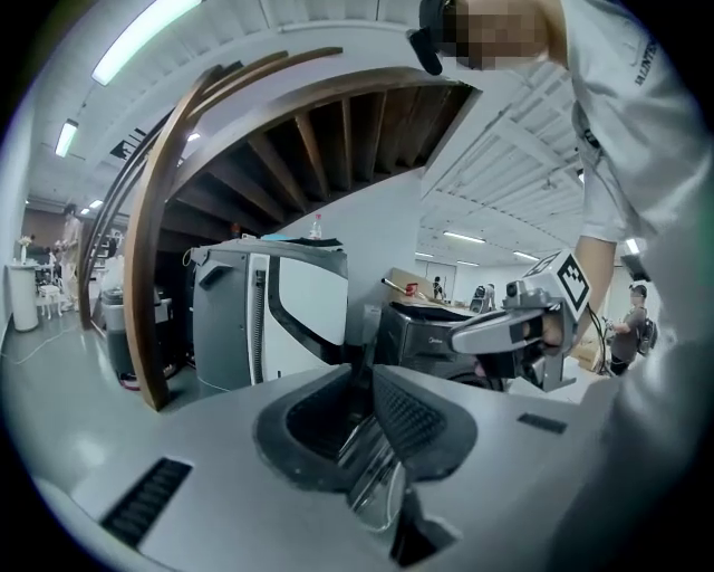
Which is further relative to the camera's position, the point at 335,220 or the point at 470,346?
the point at 335,220

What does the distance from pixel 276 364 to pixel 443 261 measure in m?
5.185

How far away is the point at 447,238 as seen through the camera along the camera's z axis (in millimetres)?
4087

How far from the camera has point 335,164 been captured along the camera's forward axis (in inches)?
50.00

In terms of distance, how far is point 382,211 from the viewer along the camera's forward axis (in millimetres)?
1869

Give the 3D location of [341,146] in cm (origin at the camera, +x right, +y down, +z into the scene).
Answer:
(-12.2, -101.3, 103.4)

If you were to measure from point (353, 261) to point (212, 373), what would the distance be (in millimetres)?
1607

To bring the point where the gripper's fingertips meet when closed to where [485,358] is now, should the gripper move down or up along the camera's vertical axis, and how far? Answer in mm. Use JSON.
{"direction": "down", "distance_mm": 36}

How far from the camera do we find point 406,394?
0.238 ft

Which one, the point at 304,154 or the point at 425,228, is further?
the point at 425,228

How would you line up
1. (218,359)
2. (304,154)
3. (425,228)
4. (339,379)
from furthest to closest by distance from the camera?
(425,228) > (304,154) > (218,359) > (339,379)

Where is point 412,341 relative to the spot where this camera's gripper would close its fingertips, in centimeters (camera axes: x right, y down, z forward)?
(17.0, 13.7, 41.7)

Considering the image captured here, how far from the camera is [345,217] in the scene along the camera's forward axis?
1824mm

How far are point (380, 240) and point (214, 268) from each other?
168.3 centimetres

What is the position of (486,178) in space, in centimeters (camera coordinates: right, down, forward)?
(179.5, -148.1, 177.1)

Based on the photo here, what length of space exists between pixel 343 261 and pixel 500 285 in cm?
680.5

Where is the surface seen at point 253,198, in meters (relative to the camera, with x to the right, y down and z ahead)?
(-0.813, -0.667, 1.098)

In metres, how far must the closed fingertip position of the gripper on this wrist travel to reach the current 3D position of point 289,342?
0.539

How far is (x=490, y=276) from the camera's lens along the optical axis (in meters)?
5.050

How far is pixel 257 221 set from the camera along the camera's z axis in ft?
4.965

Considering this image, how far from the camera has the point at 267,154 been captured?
0.804 m

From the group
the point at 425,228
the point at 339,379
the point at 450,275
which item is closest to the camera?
the point at 339,379

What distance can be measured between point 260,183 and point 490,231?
4.647 meters

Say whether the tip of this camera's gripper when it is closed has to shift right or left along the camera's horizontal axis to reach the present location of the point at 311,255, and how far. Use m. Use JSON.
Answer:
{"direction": "left", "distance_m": 0.180}

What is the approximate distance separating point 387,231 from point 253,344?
1768 millimetres

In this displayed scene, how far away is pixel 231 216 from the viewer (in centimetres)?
113.2

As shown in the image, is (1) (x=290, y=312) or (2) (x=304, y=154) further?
(2) (x=304, y=154)
